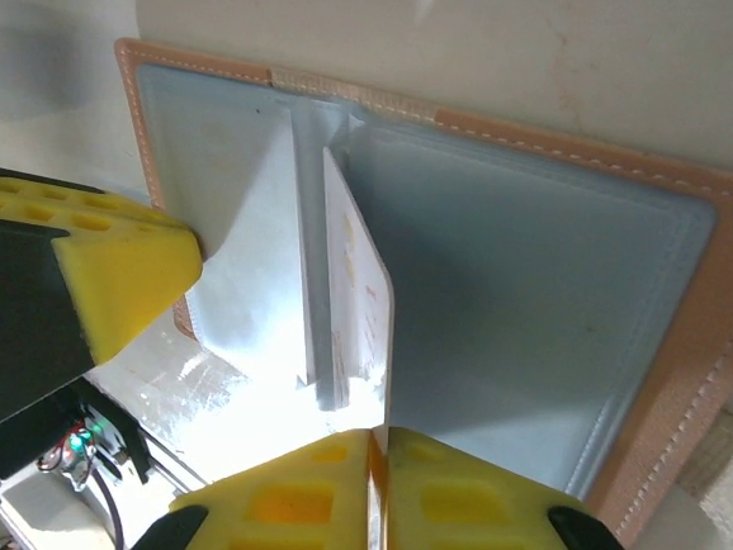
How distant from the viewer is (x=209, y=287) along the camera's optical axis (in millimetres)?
160

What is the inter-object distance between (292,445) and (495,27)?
0.540ft

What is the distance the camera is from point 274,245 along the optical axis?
128 mm

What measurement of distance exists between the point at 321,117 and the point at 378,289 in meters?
0.040

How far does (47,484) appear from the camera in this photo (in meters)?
0.548

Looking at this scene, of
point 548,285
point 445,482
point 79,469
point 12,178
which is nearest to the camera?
point 445,482

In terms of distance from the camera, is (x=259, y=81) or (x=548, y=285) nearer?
(x=548, y=285)

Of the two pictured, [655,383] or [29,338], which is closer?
[655,383]

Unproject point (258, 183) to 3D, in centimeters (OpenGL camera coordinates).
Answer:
(-2.6, 2.2, -12.1)

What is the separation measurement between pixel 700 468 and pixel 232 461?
208 mm

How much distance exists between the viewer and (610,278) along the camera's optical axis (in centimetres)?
8.3

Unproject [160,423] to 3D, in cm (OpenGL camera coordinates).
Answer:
(-12.0, -8.7, -29.0)

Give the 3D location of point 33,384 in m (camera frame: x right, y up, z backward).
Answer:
(-0.084, -0.028, -0.126)

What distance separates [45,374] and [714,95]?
150mm

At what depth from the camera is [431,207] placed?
0.326 feet

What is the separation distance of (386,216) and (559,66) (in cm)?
4.5

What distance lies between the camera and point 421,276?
110 millimetres

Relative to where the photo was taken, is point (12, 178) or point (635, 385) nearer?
point (635, 385)

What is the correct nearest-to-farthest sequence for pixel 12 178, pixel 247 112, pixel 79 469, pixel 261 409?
1. pixel 247 112
2. pixel 12 178
3. pixel 261 409
4. pixel 79 469

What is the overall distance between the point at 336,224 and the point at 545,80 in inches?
1.98

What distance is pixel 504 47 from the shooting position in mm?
79

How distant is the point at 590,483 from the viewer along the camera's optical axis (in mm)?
100

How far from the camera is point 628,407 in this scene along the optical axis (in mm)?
89
